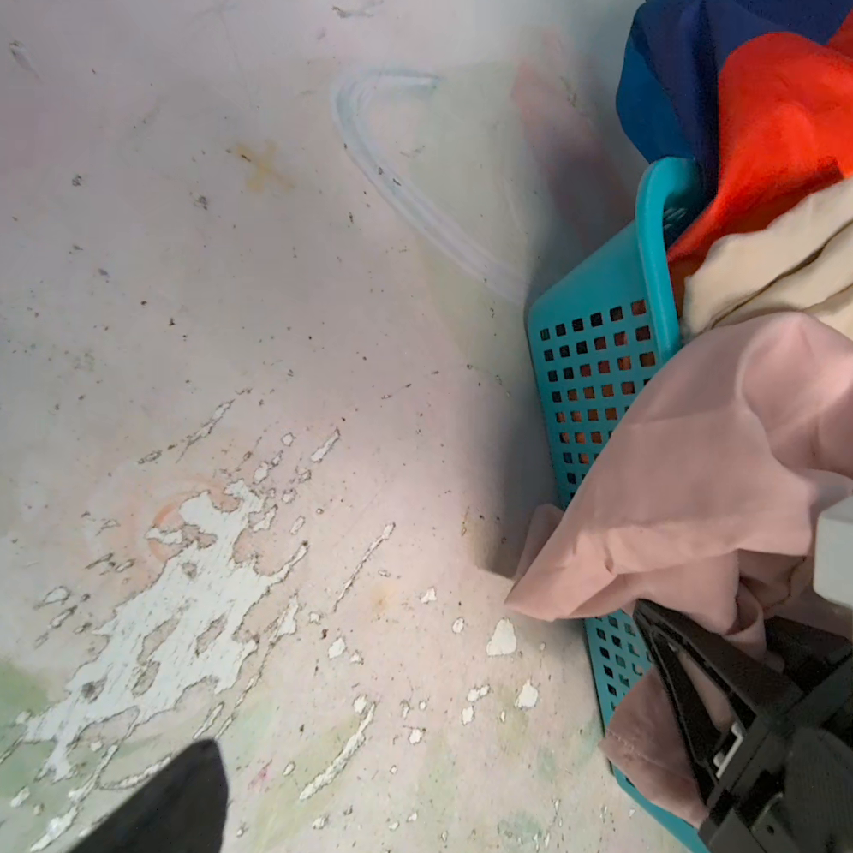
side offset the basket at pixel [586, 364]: 4.3 cm to the right
